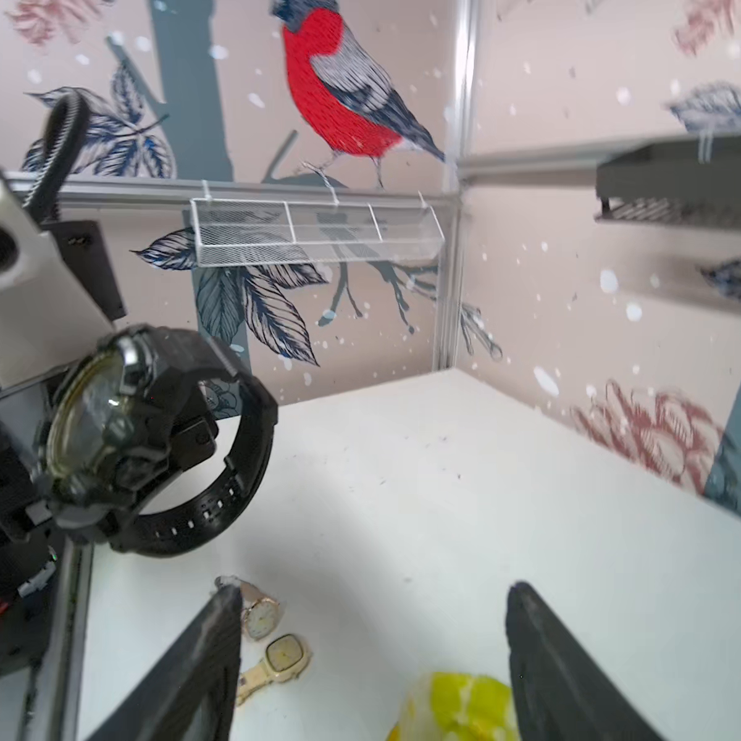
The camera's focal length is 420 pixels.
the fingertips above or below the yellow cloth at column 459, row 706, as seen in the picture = above
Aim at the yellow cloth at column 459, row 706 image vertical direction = down
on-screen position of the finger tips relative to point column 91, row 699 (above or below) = above
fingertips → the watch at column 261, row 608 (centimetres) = 36
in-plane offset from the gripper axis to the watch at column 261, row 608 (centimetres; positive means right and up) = [-11, -28]
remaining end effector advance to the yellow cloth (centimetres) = 7
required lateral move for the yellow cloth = right
